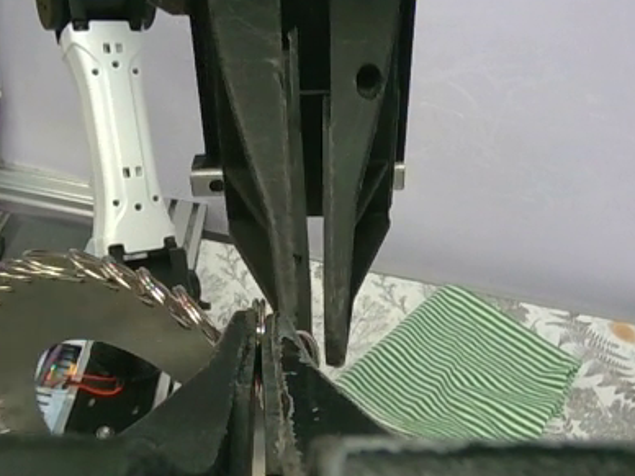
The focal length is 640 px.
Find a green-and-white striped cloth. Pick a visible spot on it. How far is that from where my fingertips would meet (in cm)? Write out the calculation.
Where the fingertips would meet: at (263, 324), depth ≈ 14.9 cm
Green-and-white striped cloth: at (459, 372), depth ≈ 71.1 cm
Forward = object depth - fingertip depth = 71.1 - 14.9 = 56.2 cm
Right of the fingertips ≈ 21.5 cm
Down from the fingertips ≈ 12.3 cm
Distance = sqrt(forward^2 + right^2 + down^2) = sqrt(56.2^2 + 21.5^2 + 12.3^2) = 61.4 cm
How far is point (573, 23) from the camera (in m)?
0.712
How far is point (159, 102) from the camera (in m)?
0.793
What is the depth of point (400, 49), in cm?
20.9
